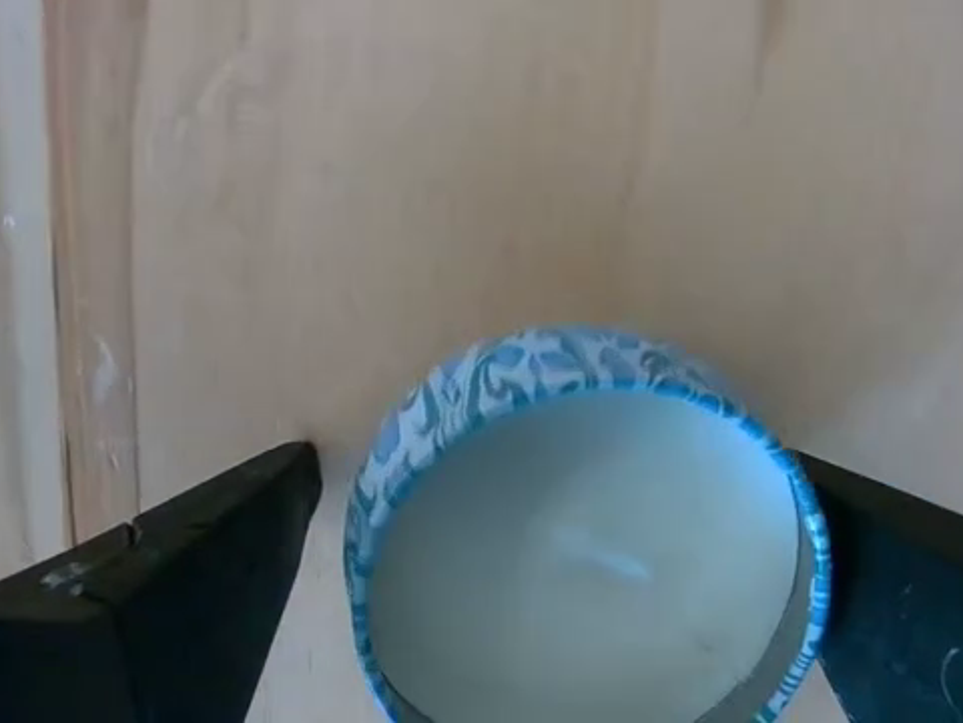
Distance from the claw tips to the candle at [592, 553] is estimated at one inch.
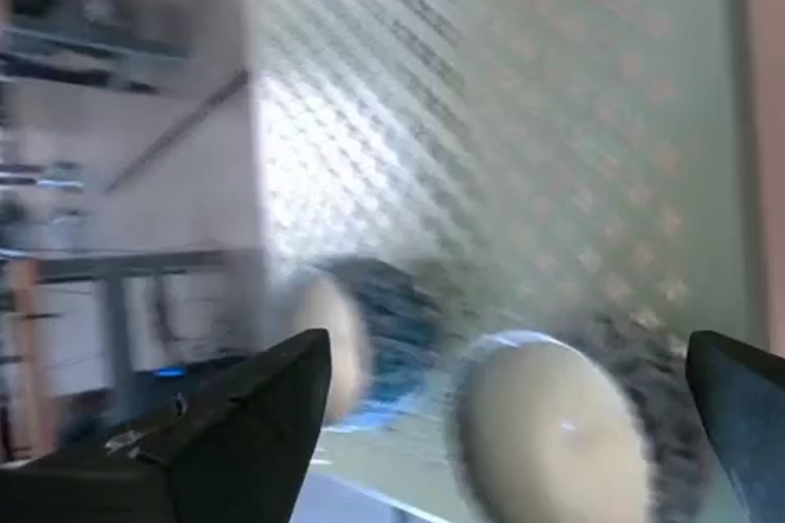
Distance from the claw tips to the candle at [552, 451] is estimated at one inch.
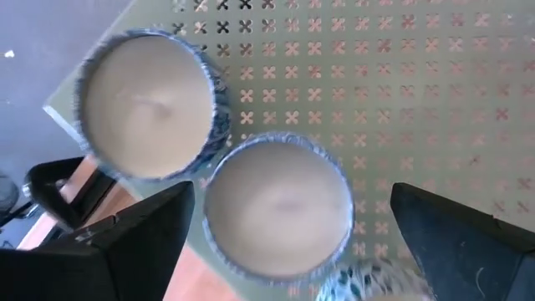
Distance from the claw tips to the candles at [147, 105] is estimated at three inches.
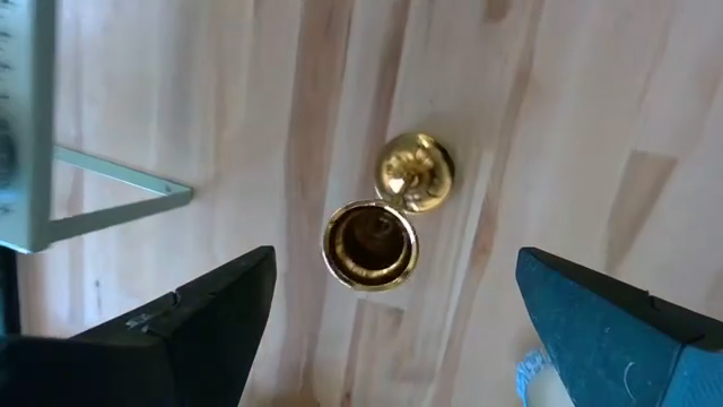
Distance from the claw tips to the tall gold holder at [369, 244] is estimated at one inch.
